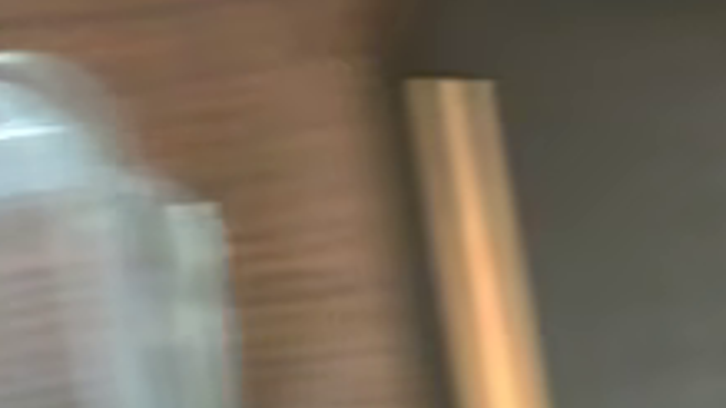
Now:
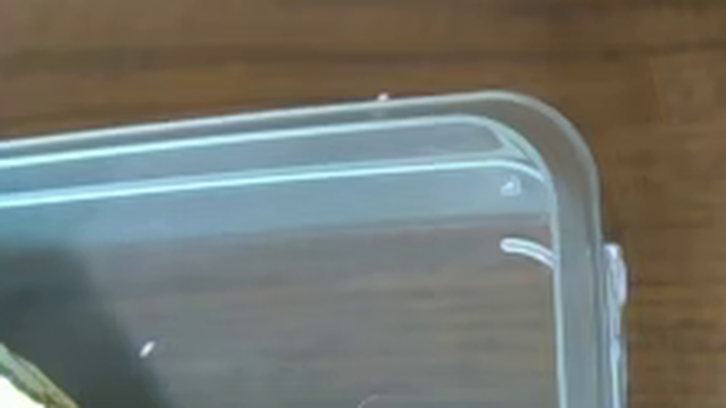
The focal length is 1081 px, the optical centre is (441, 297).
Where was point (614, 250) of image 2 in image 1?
[193, 210]
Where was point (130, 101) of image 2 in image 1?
out of view
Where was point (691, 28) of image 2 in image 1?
out of view
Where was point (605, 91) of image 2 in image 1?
[174, 48]
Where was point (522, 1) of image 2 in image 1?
out of view
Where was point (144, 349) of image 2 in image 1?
out of view
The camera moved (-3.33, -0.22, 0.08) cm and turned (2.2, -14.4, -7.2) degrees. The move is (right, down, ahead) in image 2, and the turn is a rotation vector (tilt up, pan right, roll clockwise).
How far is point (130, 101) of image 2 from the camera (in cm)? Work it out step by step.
Same point in image 1: out of view, so can't triangulate
Depth by eye ≈ 33.5 cm
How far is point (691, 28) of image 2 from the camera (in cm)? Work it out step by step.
Same point in image 1: out of view, so can't triangulate
Depth by eye ≈ 28.4 cm
